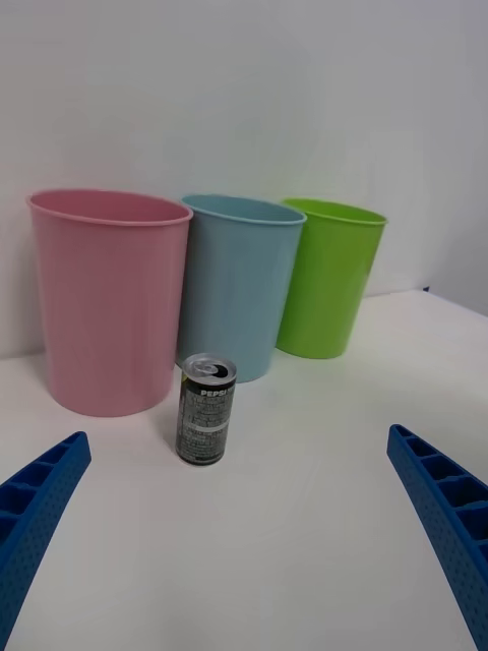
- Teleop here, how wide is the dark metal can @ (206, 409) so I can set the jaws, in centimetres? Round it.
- 5 centimetres
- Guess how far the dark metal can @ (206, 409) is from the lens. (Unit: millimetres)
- 371 millimetres
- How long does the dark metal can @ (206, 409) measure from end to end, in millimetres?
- 111 millimetres
